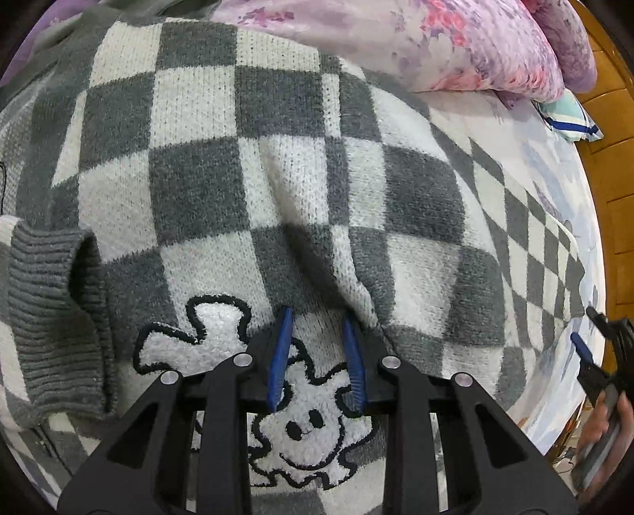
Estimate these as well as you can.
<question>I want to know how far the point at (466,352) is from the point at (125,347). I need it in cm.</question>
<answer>roughly 18 centimetres</answer>
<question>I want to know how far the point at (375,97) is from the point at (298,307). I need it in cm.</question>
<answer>roughly 12 centimetres</answer>
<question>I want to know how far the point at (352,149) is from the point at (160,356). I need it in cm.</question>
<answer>roughly 13 centimetres</answer>
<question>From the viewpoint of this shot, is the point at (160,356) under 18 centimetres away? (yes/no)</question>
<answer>yes</answer>
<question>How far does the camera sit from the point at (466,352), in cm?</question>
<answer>roughly 11 centimetres</answer>
